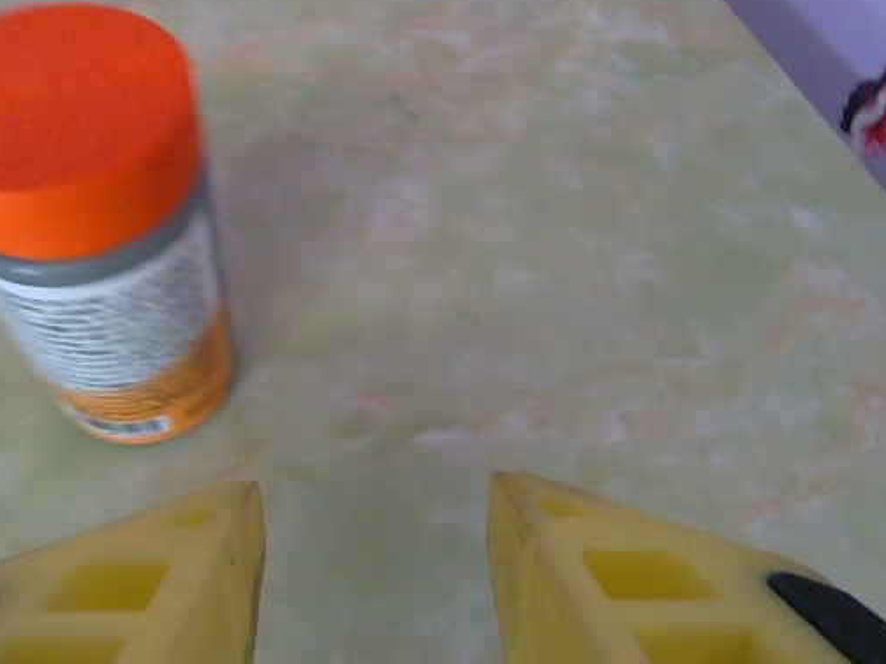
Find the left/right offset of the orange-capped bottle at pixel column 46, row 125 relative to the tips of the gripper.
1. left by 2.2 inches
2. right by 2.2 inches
1
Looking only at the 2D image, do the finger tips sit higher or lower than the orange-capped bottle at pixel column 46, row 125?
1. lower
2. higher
1
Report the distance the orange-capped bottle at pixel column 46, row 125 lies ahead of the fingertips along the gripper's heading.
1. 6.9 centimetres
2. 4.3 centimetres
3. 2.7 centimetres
2
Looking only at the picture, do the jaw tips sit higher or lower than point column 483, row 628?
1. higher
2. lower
1
